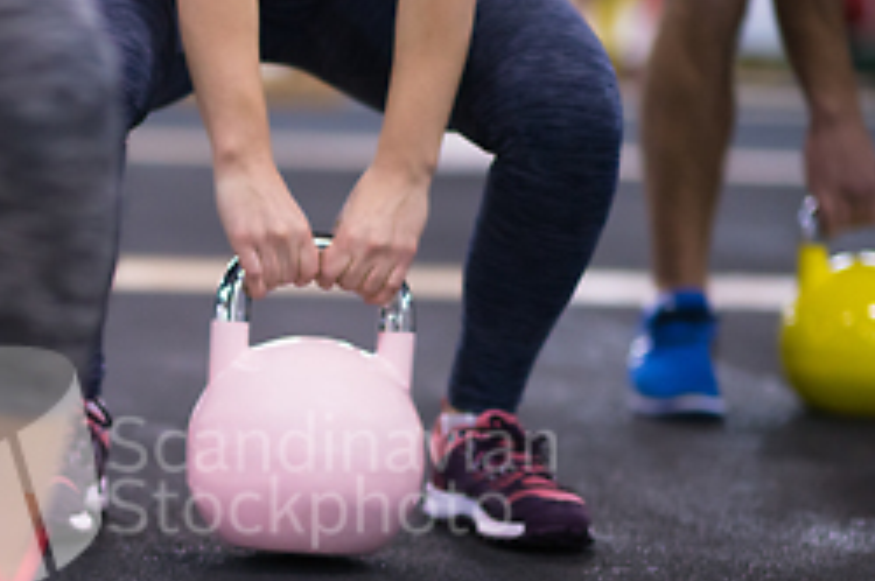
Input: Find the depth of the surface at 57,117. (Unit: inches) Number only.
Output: 70.2
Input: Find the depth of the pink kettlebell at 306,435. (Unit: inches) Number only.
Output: 88.3
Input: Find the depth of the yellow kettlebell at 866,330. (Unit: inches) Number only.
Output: 115.7
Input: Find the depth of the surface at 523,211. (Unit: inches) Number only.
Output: 94.9
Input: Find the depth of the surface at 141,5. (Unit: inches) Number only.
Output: 94.1
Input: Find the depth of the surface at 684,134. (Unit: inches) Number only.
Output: 121.5
